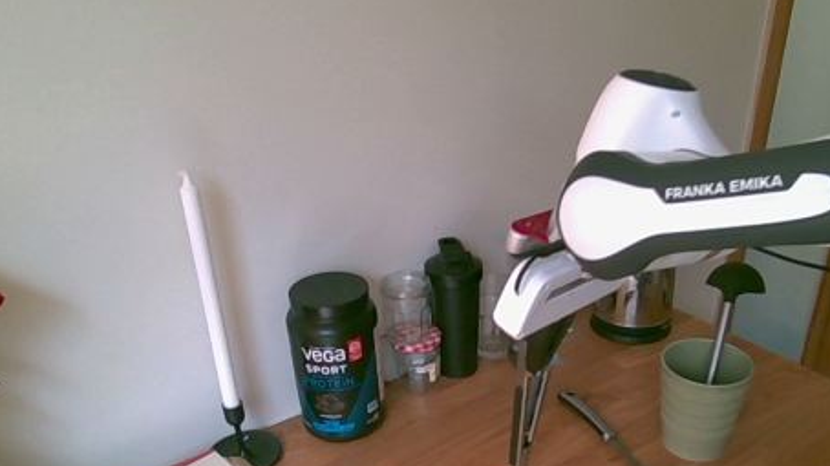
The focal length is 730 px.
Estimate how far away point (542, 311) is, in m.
0.719
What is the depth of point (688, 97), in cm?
61.7
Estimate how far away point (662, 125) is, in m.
0.615
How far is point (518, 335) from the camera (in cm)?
71.6
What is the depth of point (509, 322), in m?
0.711
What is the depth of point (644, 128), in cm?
62.1
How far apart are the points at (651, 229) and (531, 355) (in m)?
0.323
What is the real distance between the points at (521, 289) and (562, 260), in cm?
5.5
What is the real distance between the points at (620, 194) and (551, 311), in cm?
21.3
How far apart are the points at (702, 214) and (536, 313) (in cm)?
24.1
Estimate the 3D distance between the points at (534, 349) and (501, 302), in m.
0.126
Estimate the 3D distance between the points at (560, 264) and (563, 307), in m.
0.061
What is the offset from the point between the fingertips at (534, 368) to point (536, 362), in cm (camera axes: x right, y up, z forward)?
0.0, 0.7, -1.9
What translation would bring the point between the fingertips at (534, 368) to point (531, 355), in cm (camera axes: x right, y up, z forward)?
-0.6, 1.5, -1.8
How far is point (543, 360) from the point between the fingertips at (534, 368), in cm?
2.8
